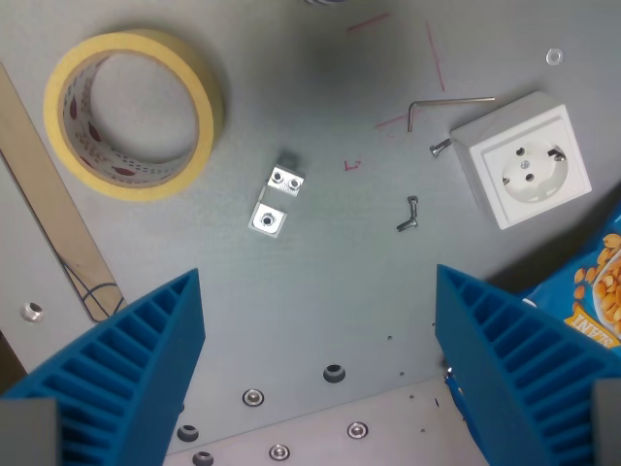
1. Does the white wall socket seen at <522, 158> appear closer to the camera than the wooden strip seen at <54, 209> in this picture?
Yes.
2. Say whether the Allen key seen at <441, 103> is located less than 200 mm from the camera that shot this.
No.
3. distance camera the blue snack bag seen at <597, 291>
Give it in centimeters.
40.3
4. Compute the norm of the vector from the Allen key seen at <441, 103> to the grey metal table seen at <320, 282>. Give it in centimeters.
15.4
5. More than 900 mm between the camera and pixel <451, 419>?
No.
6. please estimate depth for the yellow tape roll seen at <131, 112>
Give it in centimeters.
39.0
